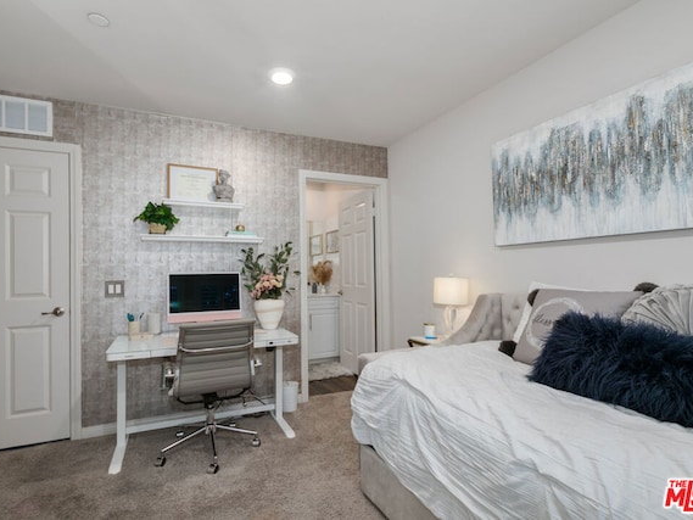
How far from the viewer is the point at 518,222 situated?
2.53 meters

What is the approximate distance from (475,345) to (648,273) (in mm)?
913

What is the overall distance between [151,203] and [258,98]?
1172 mm

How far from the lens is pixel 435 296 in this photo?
118 inches

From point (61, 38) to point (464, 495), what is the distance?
117 inches

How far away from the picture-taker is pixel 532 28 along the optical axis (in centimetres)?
210

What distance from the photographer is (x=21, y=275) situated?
2.58 meters

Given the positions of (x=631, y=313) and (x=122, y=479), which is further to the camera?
(x=122, y=479)

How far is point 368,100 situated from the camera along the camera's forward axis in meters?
2.91

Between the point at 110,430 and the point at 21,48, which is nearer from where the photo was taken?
the point at 21,48

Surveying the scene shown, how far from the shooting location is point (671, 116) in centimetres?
177

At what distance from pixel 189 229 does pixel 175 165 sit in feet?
1.80

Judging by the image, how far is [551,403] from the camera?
132 cm

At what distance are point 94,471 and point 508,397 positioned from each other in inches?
96.8

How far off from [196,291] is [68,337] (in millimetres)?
969

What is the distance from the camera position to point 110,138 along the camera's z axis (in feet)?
9.33

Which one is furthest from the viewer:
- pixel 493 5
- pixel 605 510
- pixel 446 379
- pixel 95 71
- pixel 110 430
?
pixel 110 430

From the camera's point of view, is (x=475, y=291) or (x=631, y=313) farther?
(x=475, y=291)

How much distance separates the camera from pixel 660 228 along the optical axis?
181cm

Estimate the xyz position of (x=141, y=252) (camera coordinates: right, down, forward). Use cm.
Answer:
(-165, -6, 292)

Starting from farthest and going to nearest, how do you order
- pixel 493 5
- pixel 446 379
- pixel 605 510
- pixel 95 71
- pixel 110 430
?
pixel 110 430 → pixel 95 71 → pixel 493 5 → pixel 446 379 → pixel 605 510

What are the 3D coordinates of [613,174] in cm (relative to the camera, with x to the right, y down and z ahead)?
(140, -45, 200)

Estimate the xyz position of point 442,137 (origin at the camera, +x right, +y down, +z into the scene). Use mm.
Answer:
(828, -1067, 3240)
